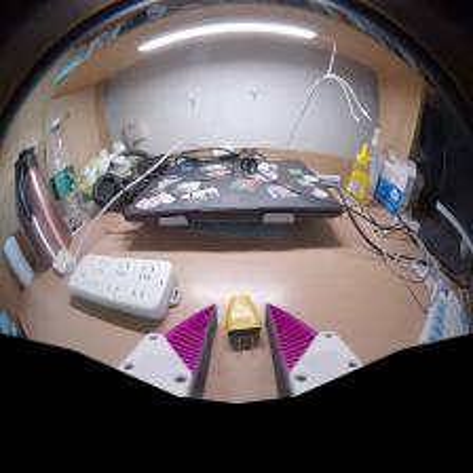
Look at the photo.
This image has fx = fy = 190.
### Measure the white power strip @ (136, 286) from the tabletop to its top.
0.031 meters

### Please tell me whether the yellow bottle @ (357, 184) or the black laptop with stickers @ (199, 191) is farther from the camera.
the yellow bottle

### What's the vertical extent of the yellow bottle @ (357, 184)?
0.134 meters

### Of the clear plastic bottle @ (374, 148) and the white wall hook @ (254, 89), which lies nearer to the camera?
the clear plastic bottle

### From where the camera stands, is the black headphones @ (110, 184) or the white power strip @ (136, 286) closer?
the white power strip

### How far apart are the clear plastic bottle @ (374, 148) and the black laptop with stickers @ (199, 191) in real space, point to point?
0.455 meters

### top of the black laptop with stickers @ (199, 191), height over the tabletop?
0.062 meters

